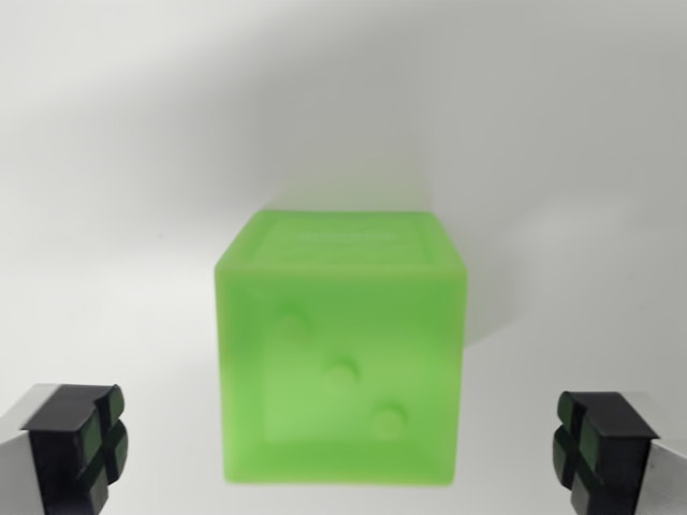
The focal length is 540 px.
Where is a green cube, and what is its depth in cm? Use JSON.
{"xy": [341, 305], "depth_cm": 11.2}
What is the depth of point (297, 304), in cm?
11.2
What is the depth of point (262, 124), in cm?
15.4
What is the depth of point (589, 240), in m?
0.16
